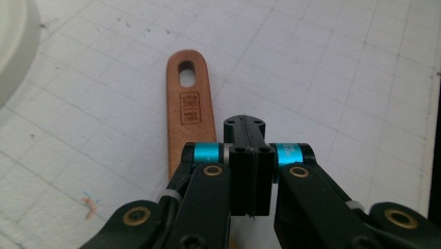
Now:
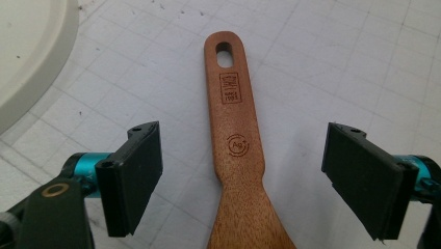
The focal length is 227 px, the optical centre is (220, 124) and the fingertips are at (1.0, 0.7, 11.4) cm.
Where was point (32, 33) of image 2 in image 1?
out of view
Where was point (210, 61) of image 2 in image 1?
[171, 81]
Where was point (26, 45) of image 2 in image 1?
out of view
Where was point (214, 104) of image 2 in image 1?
[173, 125]
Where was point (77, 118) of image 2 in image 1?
[28, 142]
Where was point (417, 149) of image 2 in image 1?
[380, 168]
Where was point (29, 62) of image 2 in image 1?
out of view
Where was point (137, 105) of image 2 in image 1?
[95, 126]
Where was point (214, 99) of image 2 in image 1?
[173, 119]
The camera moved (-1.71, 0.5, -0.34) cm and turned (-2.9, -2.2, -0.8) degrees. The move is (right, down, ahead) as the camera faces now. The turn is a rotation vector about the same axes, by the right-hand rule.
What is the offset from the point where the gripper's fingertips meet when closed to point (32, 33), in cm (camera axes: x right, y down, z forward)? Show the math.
Same point in image 1: out of view, so can't triangulate
Estimated depth ≈ 14.1 cm
Right of the camera = (x - centre x) * depth / focal length = (32 - 220) * 14.1 / 227 = -11.7 cm
Down from the camera = (y - centre y) * depth / focal length = (33 - 124) * 14.1 / 227 = -5.7 cm
From the fingertips = (right, down, depth) - fingertips = (-11.7, -5.7, 14.1) - (1.0, 0.7, 11.4) = (-12.7, -6.4, 2.7) cm
Between the fingers? no
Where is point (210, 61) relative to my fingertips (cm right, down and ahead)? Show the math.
Same point in image 1: (171, 81)
Lens distortion: small
Corrected for the turn = (171, 81) rotated by (2.9, 2.2, 0.8) degrees = (180, 69)
Disparity in x = 180 - 210 = -30 px
Pixels from centre = 180 - 220 = -40 px
Depth = (focal length * move right - pixels from centre * move ahead) / disparity = (227 * (-1.71) - (-40) * (-0.34)) / (-30) = (-388.17 - 13.6) / (-30) = -401.77 / (-30) = 13.4 cm
Right of the camera = (x - centre x) * depth / focal length = (210 - 220) * 13.4 / 227 = -0.6 cm
Down from the camera = (y - centre y) * depth / focal length = (61 - 124) * 13.4 / 227 = -3.7 cm
From the fingertips = (right, down, depth) - fingertips = (-0.6, -3.7, 13.4) - (1.0, 0.7, 11.4) = (-1.6, -4.4, 2.0) cm
Between the fingers? no
